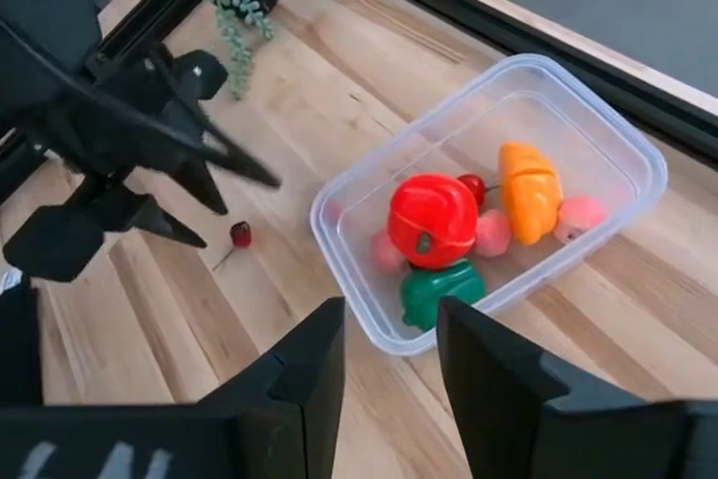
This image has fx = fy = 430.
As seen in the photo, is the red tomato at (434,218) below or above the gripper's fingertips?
above
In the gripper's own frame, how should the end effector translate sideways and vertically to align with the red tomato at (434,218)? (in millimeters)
36 millimeters right / 24 millimeters down
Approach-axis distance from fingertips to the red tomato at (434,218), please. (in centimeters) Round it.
15 centimeters
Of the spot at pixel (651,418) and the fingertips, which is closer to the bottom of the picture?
the spot at pixel (651,418)
